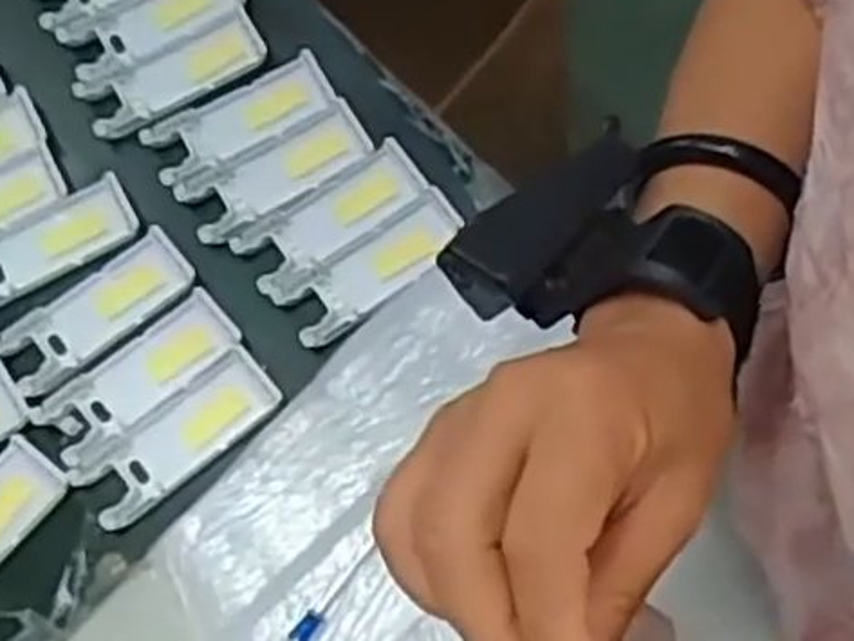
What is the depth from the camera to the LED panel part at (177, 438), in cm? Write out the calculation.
Edge pixels: (97, 520), (273, 382)
True size across the view ≈ 11.4 cm
Size in pixels = √((273 - 97)² + (520 - 382)²) = 224 px
Focal length ≈ 1150 px
Distance from the camera = focal length · true size / size in pixels = 1150 · 11.4 / 224 = 58.5 cm
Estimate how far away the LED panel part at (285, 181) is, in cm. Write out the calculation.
Edge pixels: (198, 236), (369, 136)
True size across the view ≈ 11.0 cm
Size in pixels = √((369 - 198)² + (236 - 136)²) = 198 px
Distance from the camera = focal length · true size / size in pixels = 1150 · 11.0 / 198 = 63.9 cm
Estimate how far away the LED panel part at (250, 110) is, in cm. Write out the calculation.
Edge pixels: (161, 175), (333, 88)
True size across the view ≈ 10.8 cm
Size in pixels = √((333 - 161)² + (175 - 88)²) = 193 px
Distance from the camera = focal length · true size / size in pixels = 1150 · 10.8 / 193 = 64.4 cm
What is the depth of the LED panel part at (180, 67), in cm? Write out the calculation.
Edge pixels: (93, 124), (260, 35)
True size across the view ≈ 10.8 cm
Size in pixels = √((260 - 93)² + (124 - 35)²) = 189 px
Distance from the camera = focal length · true size / size in pixels = 1150 · 10.8 / 189 = 65.7 cm
